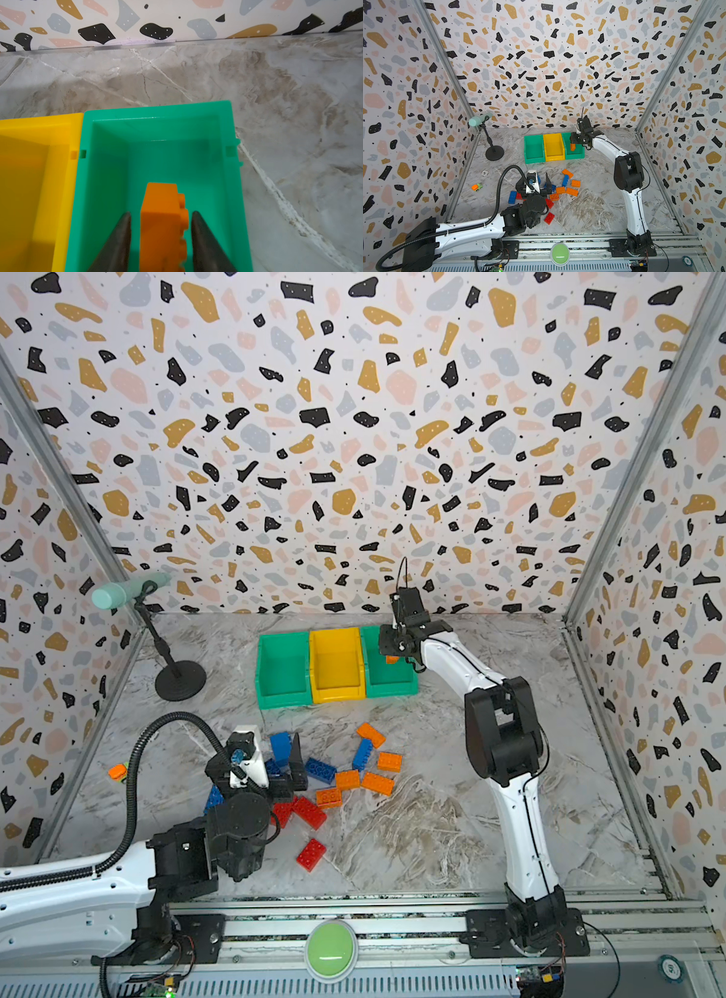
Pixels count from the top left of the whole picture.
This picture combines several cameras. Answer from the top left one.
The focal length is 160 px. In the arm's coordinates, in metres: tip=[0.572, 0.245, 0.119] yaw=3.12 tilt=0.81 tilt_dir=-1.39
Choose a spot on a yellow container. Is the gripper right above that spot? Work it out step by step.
Yellow container: at (13, 185)
Where the gripper would land: (161, 221)
Gap right in the picture ≈ -0.188 m
Gap up in the picture ≈ 0.020 m
Picture right, in the arm's axes = (cos(yaw), sin(yaw)) = (cos(3.12), sin(3.12)) = (-1.000, 0.022)
Picture up, in the arm's axes = (-sin(yaw), cos(yaw)) = (-0.022, -1.000)
Move = gap right × picture right + gap up × picture up = -0.188 × (-1.000, 0.022) + 0.020 × (-0.022, -1.000) = (0.188, -0.024) m
Target = tip + move = (0.572, 0.245) + (0.188, -0.024) = (0.760, 0.221) m
Distance to move = √(0.188² + (-0.024)²) = 0.190 m
Lined up (within 0.02 m)? 0.190 ≥ 0.02, so no
